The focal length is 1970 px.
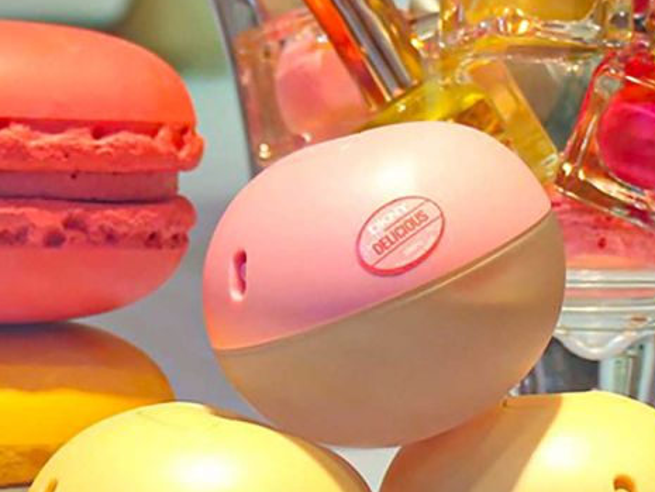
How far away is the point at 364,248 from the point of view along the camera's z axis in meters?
0.39

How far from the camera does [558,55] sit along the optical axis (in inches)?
18.5

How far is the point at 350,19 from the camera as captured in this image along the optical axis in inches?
18.7

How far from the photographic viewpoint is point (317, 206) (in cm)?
40

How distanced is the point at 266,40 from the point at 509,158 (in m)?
0.14

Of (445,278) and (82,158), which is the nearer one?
(445,278)

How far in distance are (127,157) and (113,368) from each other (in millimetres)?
54

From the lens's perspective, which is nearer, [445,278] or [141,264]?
[445,278]

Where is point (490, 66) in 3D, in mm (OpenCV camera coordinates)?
(39, -42, 470)

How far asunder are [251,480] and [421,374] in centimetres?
4

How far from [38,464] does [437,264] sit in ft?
0.42

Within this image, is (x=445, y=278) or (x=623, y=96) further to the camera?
(x=623, y=96)

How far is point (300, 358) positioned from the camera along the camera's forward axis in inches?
15.4

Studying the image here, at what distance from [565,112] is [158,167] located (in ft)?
0.32

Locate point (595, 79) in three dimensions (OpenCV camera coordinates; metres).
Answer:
(0.06, -0.04, 0.47)

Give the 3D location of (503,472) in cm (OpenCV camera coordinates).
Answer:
(3, 5, 40)

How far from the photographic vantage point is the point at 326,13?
0.48 metres

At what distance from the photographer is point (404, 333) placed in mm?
385

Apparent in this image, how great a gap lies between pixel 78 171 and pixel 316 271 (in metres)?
0.09

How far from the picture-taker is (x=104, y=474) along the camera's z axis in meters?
0.39

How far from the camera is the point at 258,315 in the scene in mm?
395
